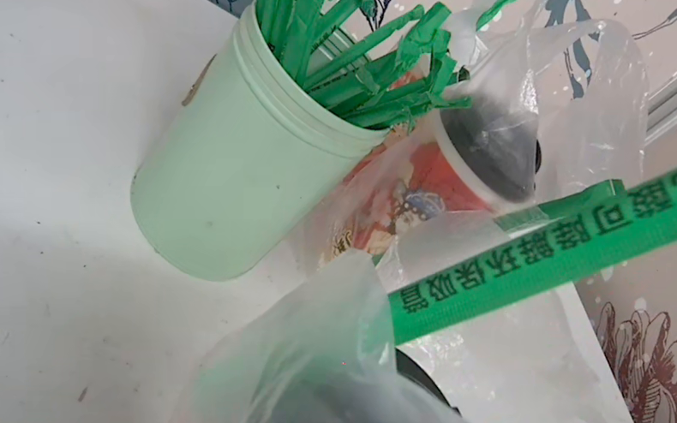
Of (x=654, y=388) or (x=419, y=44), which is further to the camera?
(x=654, y=388)

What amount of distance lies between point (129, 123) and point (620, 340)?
72.2cm

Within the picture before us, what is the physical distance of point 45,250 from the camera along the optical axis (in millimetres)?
337

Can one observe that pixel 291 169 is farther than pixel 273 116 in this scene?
Yes

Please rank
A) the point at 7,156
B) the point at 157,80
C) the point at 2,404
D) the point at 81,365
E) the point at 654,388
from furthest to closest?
the point at 654,388 > the point at 157,80 > the point at 7,156 > the point at 81,365 > the point at 2,404

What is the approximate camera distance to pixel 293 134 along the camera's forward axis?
0.32 meters

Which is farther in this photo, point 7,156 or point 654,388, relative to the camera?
point 654,388

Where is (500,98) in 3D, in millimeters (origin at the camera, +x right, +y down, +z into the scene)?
(104, -68, 370)

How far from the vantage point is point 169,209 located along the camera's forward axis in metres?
0.37

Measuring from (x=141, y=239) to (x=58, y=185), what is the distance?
59mm

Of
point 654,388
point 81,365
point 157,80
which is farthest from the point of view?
point 654,388

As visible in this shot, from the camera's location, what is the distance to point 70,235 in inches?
13.90

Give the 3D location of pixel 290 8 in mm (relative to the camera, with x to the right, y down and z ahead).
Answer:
(-25, -101, 314)

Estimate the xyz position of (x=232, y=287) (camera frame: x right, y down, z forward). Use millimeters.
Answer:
(-75, 51, 413)

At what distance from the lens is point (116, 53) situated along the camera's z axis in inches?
18.59

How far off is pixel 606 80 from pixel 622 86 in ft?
0.04

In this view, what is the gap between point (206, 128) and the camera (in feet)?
1.12

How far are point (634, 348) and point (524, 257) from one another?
0.82 meters

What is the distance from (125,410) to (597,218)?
28.8cm

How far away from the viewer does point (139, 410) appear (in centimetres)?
31.9

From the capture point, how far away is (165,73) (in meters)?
0.50

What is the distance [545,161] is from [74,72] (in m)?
0.35

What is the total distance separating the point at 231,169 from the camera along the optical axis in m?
0.34
